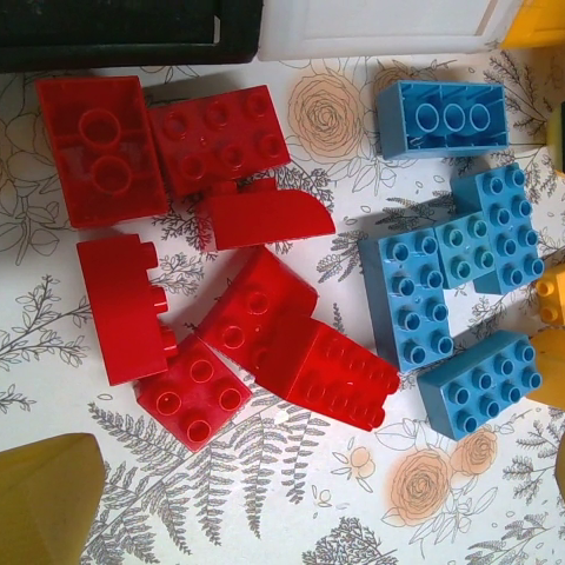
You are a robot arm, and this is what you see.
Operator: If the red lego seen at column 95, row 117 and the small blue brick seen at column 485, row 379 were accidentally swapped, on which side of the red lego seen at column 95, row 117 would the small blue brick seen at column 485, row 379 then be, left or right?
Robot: left
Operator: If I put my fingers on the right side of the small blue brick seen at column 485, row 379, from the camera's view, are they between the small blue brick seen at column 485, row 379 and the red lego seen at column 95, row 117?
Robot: no
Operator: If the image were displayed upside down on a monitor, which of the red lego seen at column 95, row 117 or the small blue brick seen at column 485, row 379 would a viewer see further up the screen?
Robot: the small blue brick
